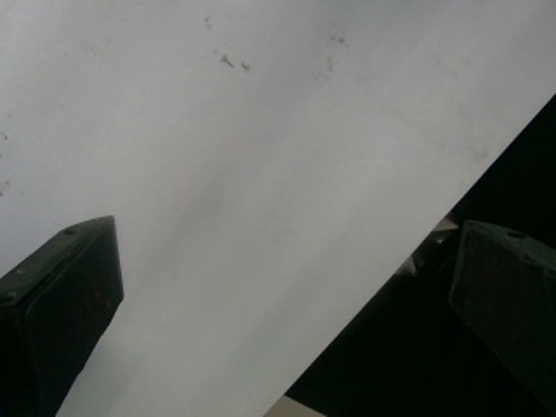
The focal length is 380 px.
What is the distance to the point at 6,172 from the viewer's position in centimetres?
19.9

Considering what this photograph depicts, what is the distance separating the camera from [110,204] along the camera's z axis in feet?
0.720

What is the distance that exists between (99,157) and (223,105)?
7.8cm

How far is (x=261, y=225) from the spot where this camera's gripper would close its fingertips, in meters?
0.137

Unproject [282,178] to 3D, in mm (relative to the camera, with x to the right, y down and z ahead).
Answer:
(2, -20, 244)

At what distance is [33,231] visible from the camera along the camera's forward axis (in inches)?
8.36

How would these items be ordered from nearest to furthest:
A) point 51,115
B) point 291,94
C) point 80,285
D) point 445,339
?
point 80,285 < point 51,115 < point 291,94 < point 445,339

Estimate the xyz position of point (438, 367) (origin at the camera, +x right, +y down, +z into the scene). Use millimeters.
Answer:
(188, 188, 459)

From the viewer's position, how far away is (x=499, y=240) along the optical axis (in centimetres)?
8.3

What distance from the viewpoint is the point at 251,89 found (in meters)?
0.221

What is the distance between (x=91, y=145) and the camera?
20.7 centimetres

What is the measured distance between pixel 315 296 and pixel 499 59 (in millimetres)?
201

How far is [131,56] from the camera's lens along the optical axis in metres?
0.198

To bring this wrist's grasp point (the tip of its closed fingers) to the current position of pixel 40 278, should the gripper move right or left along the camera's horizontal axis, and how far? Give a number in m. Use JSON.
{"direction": "left", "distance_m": 0.041}

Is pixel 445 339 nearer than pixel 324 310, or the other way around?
pixel 324 310

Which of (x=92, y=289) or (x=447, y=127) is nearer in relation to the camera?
(x=92, y=289)

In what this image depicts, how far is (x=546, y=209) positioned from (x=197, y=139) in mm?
378

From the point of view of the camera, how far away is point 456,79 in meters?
0.255

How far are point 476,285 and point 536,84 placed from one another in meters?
0.245

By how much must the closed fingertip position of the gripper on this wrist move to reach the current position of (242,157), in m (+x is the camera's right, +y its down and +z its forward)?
(-0.022, -0.039, 0.119)

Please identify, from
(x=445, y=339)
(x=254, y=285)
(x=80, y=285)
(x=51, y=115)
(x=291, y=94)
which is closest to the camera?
(x=80, y=285)

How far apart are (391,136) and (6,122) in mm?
231

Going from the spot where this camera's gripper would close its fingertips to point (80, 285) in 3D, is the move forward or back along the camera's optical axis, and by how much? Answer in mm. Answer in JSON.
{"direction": "back", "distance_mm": 43}

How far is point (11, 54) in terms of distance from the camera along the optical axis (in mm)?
182

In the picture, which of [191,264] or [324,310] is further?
[324,310]

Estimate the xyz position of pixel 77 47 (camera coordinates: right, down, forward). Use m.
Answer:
(-0.106, -0.085, 0.189)

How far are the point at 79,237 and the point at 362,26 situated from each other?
0.210 metres
